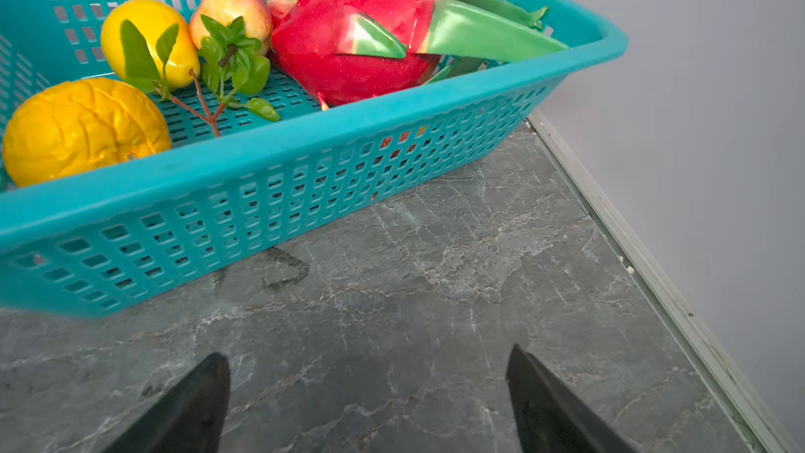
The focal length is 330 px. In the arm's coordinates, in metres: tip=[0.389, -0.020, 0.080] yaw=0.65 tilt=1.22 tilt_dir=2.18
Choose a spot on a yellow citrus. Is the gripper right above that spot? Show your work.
Yellow citrus: pixel (151, 41)
Where the gripper would land: (349, 420)
Error right in the image ≈ -0.141 m
Error up in the image ≈ 0.186 m
Image right, in the arm's axes = (cos(yaw), sin(yaw)) = (cos(0.65), sin(0.65)) = (0.796, 0.605)
Image up, in the arm's axes = (-sin(yaw), cos(yaw)) = (-0.605, 0.796)
Move = error right · image right + error up · image up = -0.141 · (0.796, 0.605) + 0.186 · (-0.605, 0.796) = (-0.225, 0.063) m
Goal = tip + move = (0.389, -0.020) + (-0.225, 0.063) = (0.164, 0.043) m
Distance to move = √((-0.225)² + 0.063²) = 0.234 m
Lined up (within 0.02 m)? 0.234 ≥ 0.02, so no
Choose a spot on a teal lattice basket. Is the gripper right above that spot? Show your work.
Teal lattice basket: pixel (250, 187)
Where the gripper would land: (349, 420)
Error right in the image ≈ -0.043 m
Error up in the image ≈ 0.054 m
Image right, in the arm's axes = (cos(yaw), sin(yaw)) = (cos(0.65), sin(0.65)) = (0.796, 0.605)
Image up, in the arm's axes = (-sin(yaw), cos(yaw)) = (-0.605, 0.796)
Move = error right · image right + error up · image up = -0.043 · (0.796, 0.605) + 0.054 · (-0.605, 0.796) = (-0.067, 0.017) m
Goal = tip + move = (0.389, -0.020) + (-0.067, 0.017) = (0.322, -0.003) m
Distance to move = √((-0.067)² + 0.017²) = 0.069 m
Lined up (within 0.02 m)? 0.069 ≥ 0.02, so no
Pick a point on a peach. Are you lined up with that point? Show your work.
Peach: pixel (231, 10)
Where the gripper would land: (349, 420)
Error right in the image ≈ -0.091 m
Error up in the image ≈ 0.205 m
Image right, in the arm's axes = (cos(yaw), sin(yaw)) = (cos(0.65), sin(0.65)) = (0.796, 0.605)
Image up, in the arm's axes = (-sin(yaw), cos(yaw)) = (-0.605, 0.796)
Move = error right · image right + error up · image up = -0.091 · (0.796, 0.605) + 0.205 · (-0.605, 0.796) = (-0.196, 0.108) m
Goal = tip + move = (0.389, -0.020) + (-0.196, 0.108) = (0.193, 0.088) m
Distance to move = √((-0.196)² + 0.108²) = 0.224 m
Lined up (within 0.02 m)? 0.224 ≥ 0.02, so no
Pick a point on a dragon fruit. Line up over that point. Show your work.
Dragon fruit: pixel (352, 41)
Where the gripper would land: (349, 420)
Error right in the image ≈ -0.008 m
Error up in the image ≈ 0.171 m
Image right, in the arm's axes = (cos(yaw), sin(yaw)) = (cos(0.65), sin(0.65)) = (0.796, 0.605)
Image up, in the arm's axes = (-sin(yaw), cos(yaw)) = (-0.605, 0.796)
Move = error right · image right + error up · image up = -0.008 · (0.796, 0.605) + 0.171 · (-0.605, 0.796) = (-0.110, 0.131) m
Goal = tip + move = (0.389, -0.020) + (-0.110, 0.131) = (0.279, 0.111) m
Distance to move = √((-0.110)² + 0.131²) = 0.171 m
Lined up before the move (within 0.02 m)? 0.171 ≥ 0.02, so no
